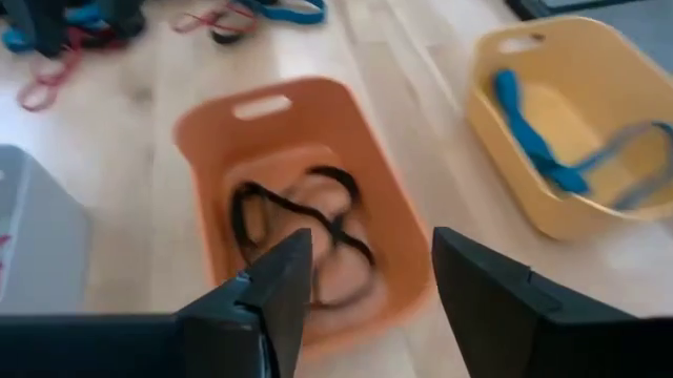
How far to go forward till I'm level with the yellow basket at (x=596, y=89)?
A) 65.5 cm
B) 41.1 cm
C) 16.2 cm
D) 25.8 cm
D) 25.8 cm

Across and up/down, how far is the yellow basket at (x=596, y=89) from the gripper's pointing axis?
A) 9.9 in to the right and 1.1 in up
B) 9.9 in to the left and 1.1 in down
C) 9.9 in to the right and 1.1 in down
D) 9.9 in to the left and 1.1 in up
A) 9.9 in to the right and 1.1 in up

